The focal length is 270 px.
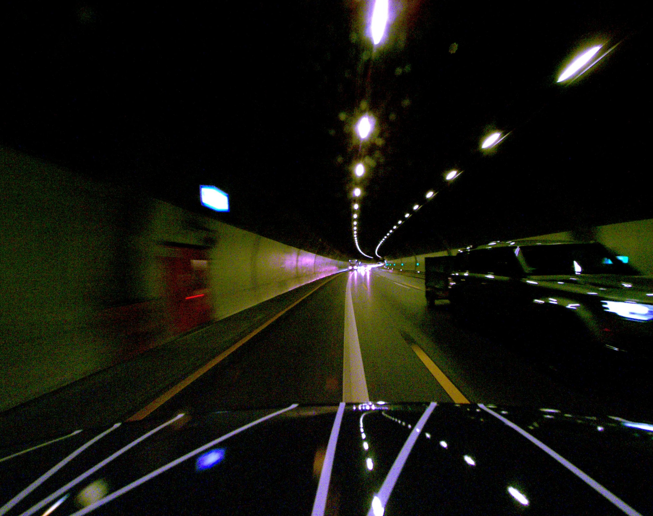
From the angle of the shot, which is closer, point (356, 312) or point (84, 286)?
point (84, 286)

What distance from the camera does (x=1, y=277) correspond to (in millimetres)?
3449

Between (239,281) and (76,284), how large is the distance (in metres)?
6.10

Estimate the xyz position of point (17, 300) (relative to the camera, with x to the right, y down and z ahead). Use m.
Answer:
(-3.81, 0.54, 3.57)

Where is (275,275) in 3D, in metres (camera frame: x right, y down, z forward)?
(-2.83, 0.98, 15.26)

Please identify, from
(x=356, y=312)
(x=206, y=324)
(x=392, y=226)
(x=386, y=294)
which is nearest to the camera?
(x=206, y=324)

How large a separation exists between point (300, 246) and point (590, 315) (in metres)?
18.6

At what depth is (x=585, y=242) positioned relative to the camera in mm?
13441

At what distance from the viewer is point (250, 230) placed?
10.7 meters

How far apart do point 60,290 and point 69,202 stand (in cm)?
126

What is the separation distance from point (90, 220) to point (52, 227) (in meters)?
0.54

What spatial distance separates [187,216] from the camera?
680cm

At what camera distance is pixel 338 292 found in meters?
16.7

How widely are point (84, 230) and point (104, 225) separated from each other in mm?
289

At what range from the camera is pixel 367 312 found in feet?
31.8

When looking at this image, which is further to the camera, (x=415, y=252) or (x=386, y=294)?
(x=415, y=252)

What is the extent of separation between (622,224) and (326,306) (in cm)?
1382

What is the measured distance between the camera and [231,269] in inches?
387

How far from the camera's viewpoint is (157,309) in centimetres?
596

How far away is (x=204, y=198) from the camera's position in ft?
22.5

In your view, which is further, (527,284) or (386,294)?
(386,294)

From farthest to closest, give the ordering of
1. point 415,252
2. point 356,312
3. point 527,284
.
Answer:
point 415,252 > point 356,312 > point 527,284

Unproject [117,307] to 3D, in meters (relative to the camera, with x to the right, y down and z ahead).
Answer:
(-3.56, 0.87, 4.83)
